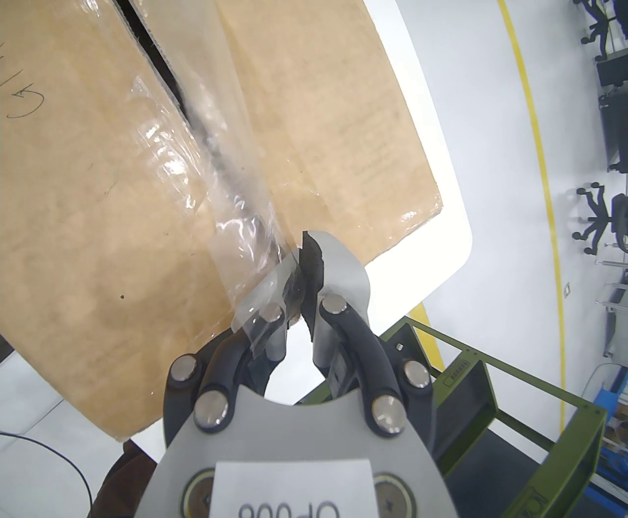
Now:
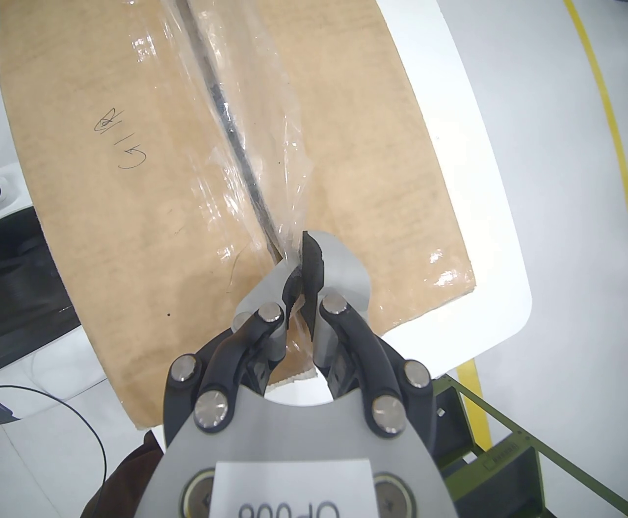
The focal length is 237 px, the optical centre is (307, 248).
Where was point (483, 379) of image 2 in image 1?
[429, 311]
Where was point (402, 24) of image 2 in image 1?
out of view
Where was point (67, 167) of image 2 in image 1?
out of view
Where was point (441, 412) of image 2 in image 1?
[401, 348]
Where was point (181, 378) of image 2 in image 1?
on the gripper
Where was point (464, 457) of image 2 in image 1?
hidden
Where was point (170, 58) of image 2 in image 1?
out of view
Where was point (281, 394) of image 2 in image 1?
hidden
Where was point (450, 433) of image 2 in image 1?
hidden
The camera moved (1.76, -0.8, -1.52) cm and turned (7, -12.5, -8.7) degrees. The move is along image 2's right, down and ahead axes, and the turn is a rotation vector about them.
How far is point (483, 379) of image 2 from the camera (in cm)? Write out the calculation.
In image 1: (429, 311)
Lens distortion: too large to triangulate
Estimated depth ≈ 111.2 cm
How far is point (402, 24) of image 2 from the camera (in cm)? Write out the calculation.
In image 1: out of view, so can't triangulate
Estimated depth ≈ 32.7 cm
